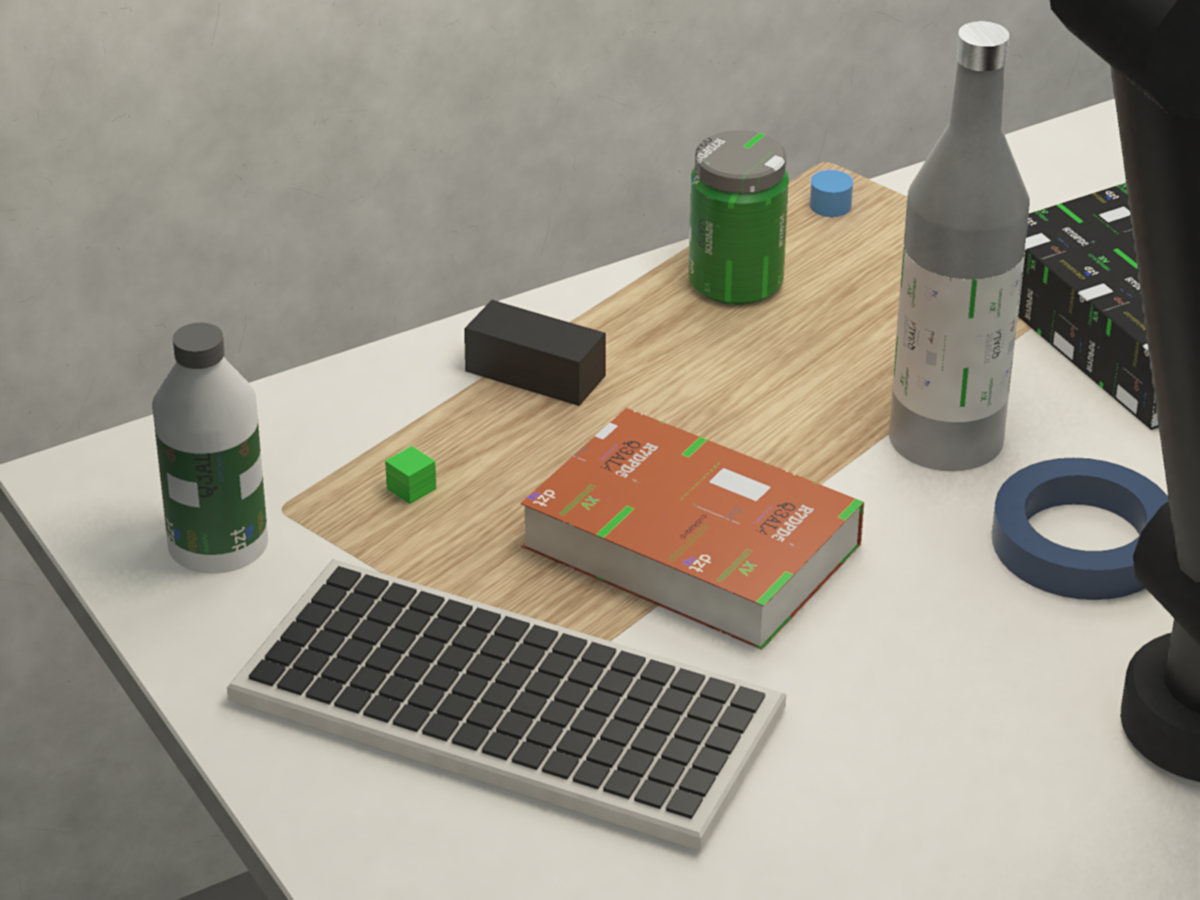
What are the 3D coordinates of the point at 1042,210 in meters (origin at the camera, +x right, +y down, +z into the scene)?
(0.309, -0.167, 2.029)

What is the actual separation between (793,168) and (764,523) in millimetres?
846

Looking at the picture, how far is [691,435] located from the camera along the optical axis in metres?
1.857

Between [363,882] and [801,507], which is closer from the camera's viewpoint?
[363,882]

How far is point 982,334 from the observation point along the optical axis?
1.822m

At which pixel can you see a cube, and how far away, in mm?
[410, 474], 1844 mm

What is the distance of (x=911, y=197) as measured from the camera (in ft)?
5.896

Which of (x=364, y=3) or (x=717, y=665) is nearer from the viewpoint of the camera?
(x=717, y=665)

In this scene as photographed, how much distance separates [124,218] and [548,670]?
2.275 ft

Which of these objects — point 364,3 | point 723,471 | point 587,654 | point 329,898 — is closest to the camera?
point 329,898

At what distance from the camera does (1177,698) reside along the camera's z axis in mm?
1658

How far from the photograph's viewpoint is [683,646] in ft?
5.736

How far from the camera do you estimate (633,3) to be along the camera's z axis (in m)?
2.379

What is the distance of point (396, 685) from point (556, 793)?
126mm

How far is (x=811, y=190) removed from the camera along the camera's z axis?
6.980 feet

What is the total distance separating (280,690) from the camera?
1.695m

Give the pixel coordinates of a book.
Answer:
[693,526]

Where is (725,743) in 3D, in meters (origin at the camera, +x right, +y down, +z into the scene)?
(0.072, 0.167, 1.656)

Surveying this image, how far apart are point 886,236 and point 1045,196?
0.134 metres
